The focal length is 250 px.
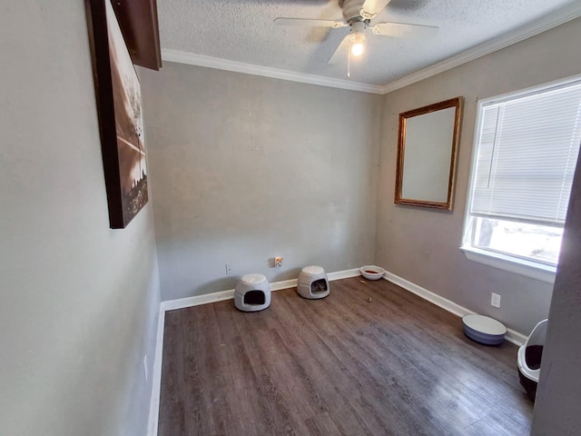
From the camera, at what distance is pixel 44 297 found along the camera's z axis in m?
0.45

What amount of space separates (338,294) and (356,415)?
61.1 inches

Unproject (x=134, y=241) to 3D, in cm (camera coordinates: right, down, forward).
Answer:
(-85, 13, 138)

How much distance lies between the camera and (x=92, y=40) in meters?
0.81

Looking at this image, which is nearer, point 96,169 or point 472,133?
point 96,169

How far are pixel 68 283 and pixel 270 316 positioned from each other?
2.18m

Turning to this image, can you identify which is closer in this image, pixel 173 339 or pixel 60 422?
pixel 60 422

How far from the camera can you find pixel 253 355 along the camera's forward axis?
6.55ft

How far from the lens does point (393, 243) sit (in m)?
3.35

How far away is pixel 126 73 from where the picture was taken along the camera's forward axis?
1200mm

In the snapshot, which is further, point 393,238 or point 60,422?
point 393,238

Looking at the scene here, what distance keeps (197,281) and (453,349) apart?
2465mm

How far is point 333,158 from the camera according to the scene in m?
3.21

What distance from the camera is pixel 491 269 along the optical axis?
2.29 meters

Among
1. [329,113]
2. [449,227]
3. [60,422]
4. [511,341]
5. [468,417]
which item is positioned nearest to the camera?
[60,422]

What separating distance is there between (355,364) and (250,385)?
79 centimetres

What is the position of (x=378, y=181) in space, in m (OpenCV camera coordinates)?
(1.21, -0.51, 3.52)

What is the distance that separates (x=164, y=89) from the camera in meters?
2.38

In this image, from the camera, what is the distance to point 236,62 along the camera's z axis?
2541mm

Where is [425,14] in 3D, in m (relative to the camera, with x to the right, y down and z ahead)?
(0.97, -1.45, 1.83)

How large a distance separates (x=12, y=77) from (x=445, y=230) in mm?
3092

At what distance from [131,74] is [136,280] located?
110 cm

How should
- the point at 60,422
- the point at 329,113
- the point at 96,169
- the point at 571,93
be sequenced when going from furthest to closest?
the point at 329,113, the point at 571,93, the point at 96,169, the point at 60,422
